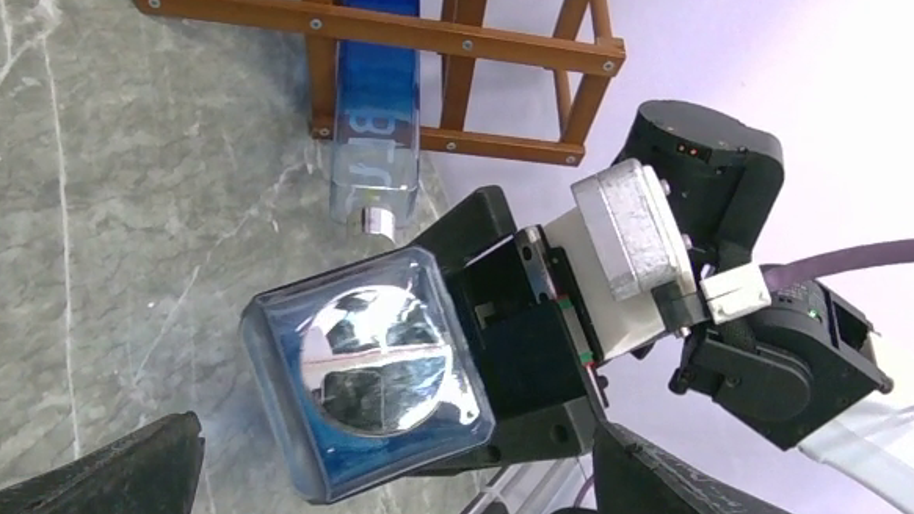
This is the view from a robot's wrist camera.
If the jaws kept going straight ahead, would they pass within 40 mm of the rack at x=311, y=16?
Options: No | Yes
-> No
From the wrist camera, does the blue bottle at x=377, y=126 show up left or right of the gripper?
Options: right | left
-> left
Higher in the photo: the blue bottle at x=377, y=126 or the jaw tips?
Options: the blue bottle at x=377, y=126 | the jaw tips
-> the blue bottle at x=377, y=126
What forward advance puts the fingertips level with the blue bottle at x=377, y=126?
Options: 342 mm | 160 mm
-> 342 mm
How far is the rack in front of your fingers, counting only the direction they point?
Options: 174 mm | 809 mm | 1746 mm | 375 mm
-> 375 mm
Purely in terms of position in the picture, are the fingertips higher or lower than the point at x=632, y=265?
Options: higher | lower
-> lower
